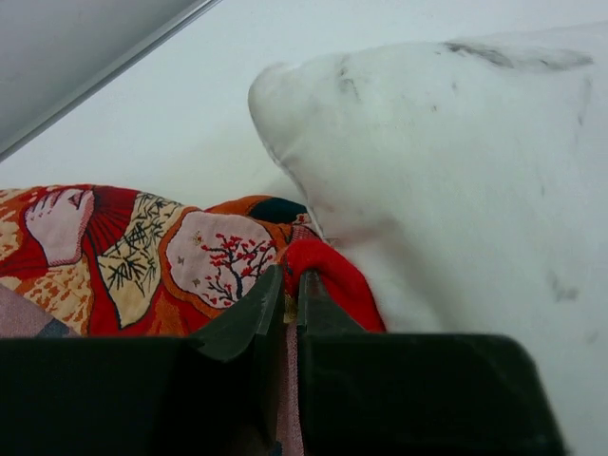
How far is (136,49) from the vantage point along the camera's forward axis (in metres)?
0.39

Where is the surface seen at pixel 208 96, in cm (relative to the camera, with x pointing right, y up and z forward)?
(-8.4, 12.4, 33.9)

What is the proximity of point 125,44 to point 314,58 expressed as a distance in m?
0.22

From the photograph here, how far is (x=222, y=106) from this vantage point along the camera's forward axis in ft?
1.09

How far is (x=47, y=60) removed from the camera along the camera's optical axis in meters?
0.37

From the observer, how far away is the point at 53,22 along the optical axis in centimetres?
35.0

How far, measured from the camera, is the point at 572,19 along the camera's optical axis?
286 millimetres

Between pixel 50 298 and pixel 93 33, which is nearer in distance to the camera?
pixel 50 298

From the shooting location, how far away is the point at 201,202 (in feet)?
1.02

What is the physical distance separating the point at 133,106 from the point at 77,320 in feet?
0.68

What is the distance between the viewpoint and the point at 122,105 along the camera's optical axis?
361mm

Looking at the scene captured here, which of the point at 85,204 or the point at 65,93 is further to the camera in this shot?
the point at 65,93

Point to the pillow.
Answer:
[456,171]

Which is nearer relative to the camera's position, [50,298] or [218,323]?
[218,323]

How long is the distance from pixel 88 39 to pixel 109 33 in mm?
21

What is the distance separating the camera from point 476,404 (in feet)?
0.10

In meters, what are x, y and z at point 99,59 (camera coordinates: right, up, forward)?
(-0.214, 0.183, 0.390)

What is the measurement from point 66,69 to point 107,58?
4.3cm
